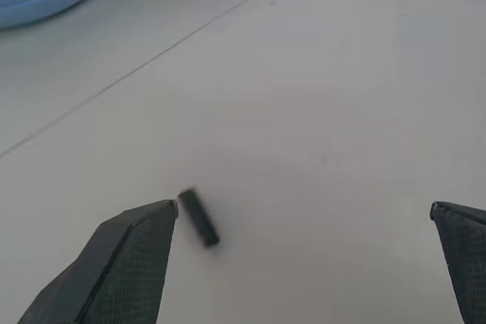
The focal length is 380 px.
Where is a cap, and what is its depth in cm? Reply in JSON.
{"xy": [199, 218], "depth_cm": 18.3}
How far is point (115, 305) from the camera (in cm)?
6.5
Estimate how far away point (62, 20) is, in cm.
30.7
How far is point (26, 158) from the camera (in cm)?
22.6
